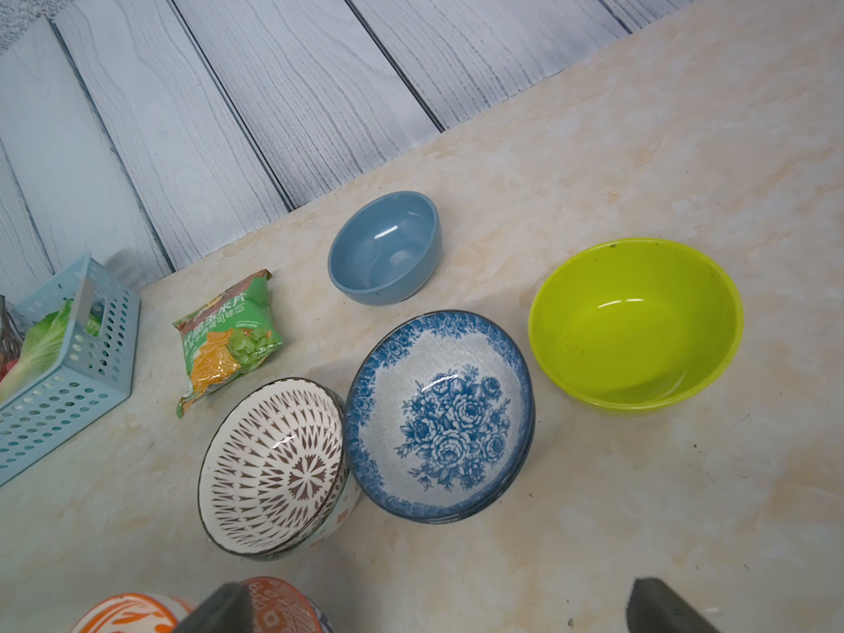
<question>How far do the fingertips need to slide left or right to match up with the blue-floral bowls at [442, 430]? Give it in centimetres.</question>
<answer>right by 0.4</answer>
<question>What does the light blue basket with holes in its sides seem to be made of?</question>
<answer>Plastic</answer>
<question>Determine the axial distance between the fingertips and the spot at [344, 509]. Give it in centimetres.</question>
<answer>11.9</answer>
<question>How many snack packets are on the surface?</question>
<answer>There is one snack packet.</answer>
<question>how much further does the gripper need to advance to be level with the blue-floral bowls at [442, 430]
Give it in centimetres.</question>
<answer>15.1</answer>
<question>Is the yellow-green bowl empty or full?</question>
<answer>Empty</answer>
